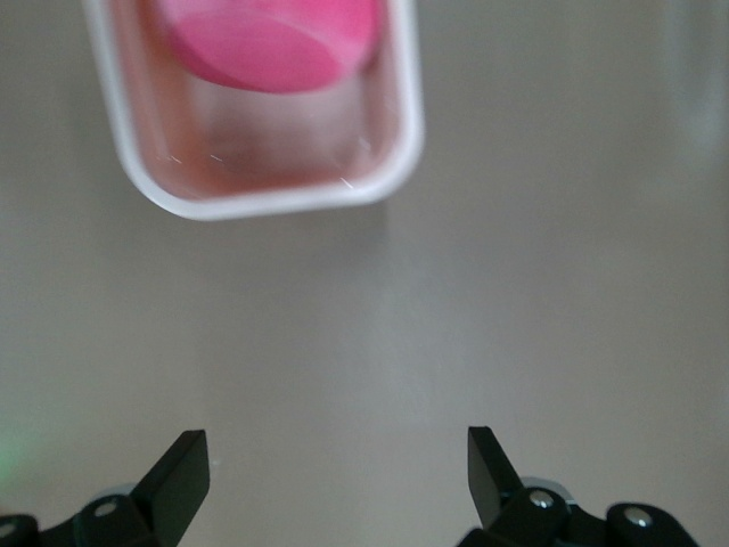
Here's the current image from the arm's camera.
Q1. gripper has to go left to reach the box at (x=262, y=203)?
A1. Yes.

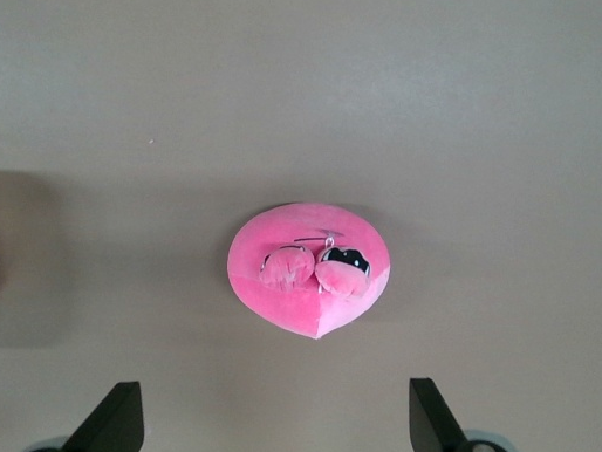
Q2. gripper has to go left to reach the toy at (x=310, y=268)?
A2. No.

